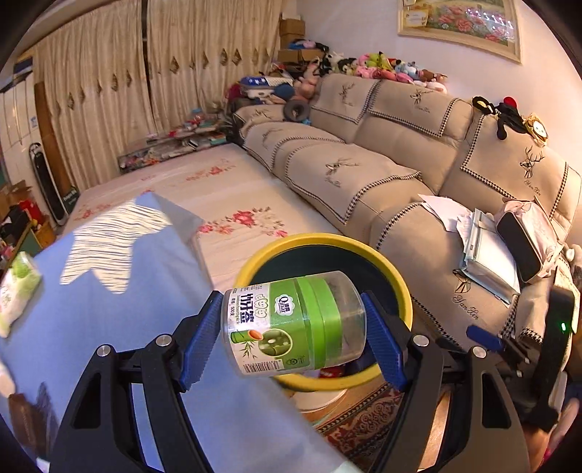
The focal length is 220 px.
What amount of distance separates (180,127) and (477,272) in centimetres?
273.2

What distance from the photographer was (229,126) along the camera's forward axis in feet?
6.937

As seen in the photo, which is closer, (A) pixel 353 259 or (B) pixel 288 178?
(A) pixel 353 259

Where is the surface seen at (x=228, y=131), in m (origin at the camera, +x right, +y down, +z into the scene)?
(-0.638, -1.153, 2.132)

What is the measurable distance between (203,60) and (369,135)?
6.553 ft

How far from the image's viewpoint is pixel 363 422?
592 millimetres

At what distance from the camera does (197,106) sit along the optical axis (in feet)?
7.071

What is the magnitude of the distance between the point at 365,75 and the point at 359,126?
0.494 metres

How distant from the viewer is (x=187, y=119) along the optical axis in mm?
2153

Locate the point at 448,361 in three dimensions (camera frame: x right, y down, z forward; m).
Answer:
(0.060, 0.046, 0.059)

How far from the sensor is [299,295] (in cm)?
10.4

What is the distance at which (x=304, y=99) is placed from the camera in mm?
1822

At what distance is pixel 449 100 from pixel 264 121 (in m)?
1.438

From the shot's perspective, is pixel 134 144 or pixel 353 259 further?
pixel 134 144

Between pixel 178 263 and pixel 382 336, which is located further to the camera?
pixel 178 263

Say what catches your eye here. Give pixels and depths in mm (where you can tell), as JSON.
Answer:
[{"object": "beige sofa", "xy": [400, 175], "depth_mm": 997}, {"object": "table", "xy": [109, 291], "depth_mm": 200}, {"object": "dark green trash bin", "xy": [397, 280], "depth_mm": 285}, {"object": "wipes pack", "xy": [18, 287]}, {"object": "green label", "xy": [291, 324], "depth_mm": 94}, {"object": "floral mattress", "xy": [226, 197], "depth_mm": 1345}]

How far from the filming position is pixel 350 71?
1.483 meters

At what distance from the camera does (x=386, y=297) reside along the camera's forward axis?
0.297 m
